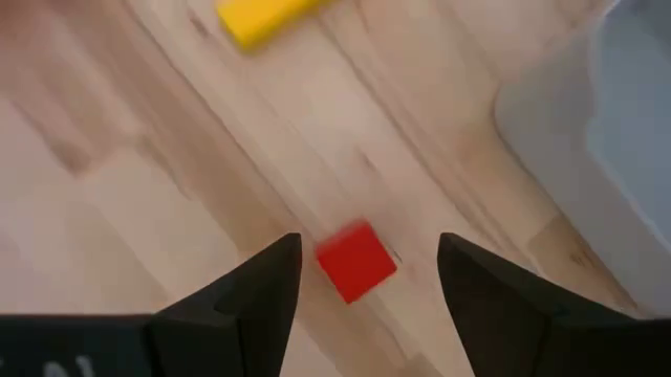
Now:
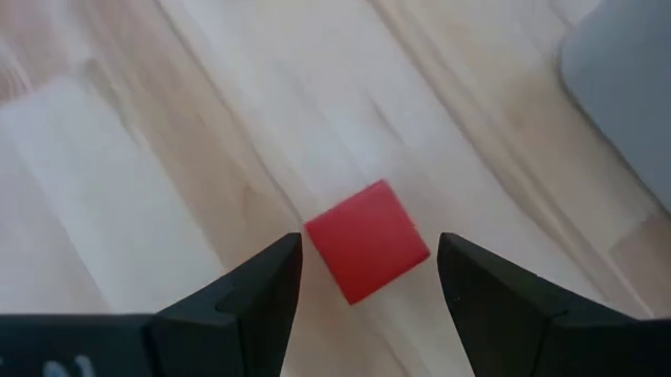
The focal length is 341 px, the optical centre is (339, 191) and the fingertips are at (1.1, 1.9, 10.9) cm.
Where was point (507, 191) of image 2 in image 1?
[459, 211]
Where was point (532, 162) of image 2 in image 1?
[476, 189]
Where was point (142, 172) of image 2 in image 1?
[193, 217]
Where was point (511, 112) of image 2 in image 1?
[459, 151]
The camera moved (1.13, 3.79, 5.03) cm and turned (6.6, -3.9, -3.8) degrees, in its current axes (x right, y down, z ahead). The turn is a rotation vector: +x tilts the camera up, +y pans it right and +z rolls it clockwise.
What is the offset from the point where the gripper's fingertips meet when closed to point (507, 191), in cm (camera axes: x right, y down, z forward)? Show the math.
Match in image 1: (459, 211)
Lens distortion: small
Without the rotation = (459, 211) rotated by (-6.6, 3.9, 3.8) degrees = (485, 261)
Disparity in y = 261 - 191 = 70 px
Pixels from centre = 261 - 191 = 70 px
Depth = (focal length · move down - pixels from centre · move ahead) / disparity = (341 · 3.79 - 70 · 5.03) / 70 = (1292.39 - 352.1) / 70 = 940.29 / 70 = 13.4 cm
Right of the camera = (x - centre x) · depth / focal length = (507 - 339) · 13.4 / 341 = 6.6 cm
Down from the camera = (y - centre y) · depth / focal length = (191 - 191) · 13.4 / 341 = 0.0 cm
From the fingertips = (right, down, depth) - fingertips = (6.6, 0.0, 13.4) - (1.1, 1.9, 10.9) = (5.5, -1.9, 2.5) cm
Between the fingers? no
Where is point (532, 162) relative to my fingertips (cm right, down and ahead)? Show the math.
Match in image 1: (476, 189)
Lens distortion: small
Without the rotation = (476, 189) rotated by (-6.6, 3.9, 3.8) degrees = (503, 239)
Disparity in y = 239 - 162 = 77 px
Pixels from centre = 239 - 191 = 48 px
Depth = (focal length · move down - pixels from centre · move ahead) / disparity = (341 · 3.79 - 48 · 5.03) / 77 = (1292.39 - 241.44) / 77 = 1050.95 / 77 = 13.6 cm
Right of the camera = (x - centre x) · depth / focal length = (532 - 339) · 13.6 / 341 = 7.7 cm
Down from the camera = (y - centre y) · depth / focal length = (162 - 191) · 13.6 / 341 = -1.2 cm
From the fingertips = (right, down, depth) - fingertips = (7.7, -1.2, 13.6) - (1.1, 1.9, 10.9) = (6.6, -3.1, 2.7) cm
Between the fingers? no
